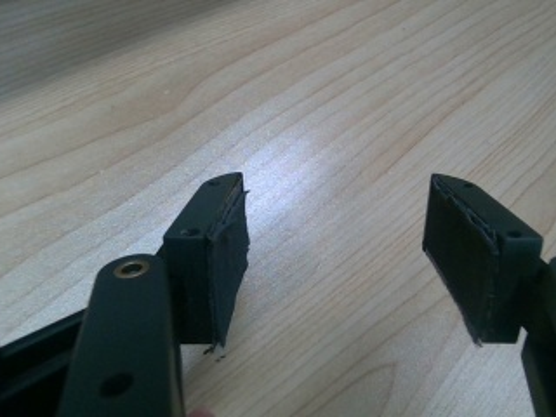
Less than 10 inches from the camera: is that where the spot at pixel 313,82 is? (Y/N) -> Y.
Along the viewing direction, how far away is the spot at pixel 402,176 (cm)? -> Roughly 15.3 centimeters.
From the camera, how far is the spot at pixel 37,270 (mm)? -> Roughly 121 millimeters.
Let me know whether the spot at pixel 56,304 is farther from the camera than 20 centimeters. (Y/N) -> N.
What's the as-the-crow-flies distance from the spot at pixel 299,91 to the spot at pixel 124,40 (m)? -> Roughly 0.072 meters.
